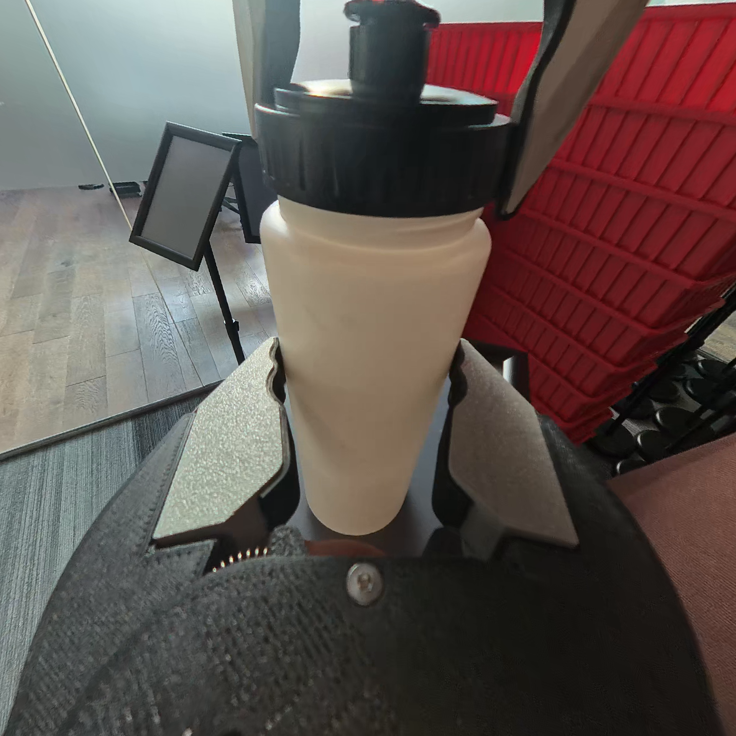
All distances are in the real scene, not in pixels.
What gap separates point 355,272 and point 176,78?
1255mm

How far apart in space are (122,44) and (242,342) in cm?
127.6

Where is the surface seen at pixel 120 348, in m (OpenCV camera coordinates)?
(-1.394, -0.109, 1.743)

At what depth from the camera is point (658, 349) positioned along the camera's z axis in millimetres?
637

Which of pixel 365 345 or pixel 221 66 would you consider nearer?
pixel 365 345

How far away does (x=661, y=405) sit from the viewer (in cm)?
169.9

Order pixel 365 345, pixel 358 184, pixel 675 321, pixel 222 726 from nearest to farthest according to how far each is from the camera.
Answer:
pixel 222 726 → pixel 358 184 → pixel 365 345 → pixel 675 321

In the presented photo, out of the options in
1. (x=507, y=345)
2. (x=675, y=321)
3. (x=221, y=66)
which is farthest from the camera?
(x=221, y=66)

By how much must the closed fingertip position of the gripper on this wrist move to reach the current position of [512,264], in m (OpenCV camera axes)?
(0.343, -0.230, 0.579)

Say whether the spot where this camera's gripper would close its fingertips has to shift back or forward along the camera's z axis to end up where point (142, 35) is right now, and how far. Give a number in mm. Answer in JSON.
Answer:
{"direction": "forward", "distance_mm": 650}

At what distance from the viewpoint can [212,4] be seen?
0.831m

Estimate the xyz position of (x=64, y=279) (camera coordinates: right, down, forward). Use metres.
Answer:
(-2.177, -0.637, 2.215)

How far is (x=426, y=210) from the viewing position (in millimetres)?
68

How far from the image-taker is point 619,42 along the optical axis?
68 mm

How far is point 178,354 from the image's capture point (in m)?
1.743

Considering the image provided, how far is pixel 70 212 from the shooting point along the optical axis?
309.1 centimetres

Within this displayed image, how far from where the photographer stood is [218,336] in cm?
187.9

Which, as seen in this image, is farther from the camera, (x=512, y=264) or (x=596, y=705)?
(x=512, y=264)

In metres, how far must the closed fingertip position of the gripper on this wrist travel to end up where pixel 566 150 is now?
0.671

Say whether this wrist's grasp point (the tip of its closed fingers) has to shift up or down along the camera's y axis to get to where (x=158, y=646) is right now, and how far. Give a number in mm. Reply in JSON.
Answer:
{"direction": "down", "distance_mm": 54}

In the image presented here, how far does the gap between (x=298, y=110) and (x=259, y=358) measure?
0.075m

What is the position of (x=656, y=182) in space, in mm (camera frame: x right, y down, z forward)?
(442, -285, 474)

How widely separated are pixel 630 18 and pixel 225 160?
2.784 ft

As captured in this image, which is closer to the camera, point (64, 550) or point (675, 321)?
point (675, 321)

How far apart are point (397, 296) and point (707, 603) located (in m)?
0.251

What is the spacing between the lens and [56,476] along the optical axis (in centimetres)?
122.0

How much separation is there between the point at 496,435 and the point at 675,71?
0.671 meters
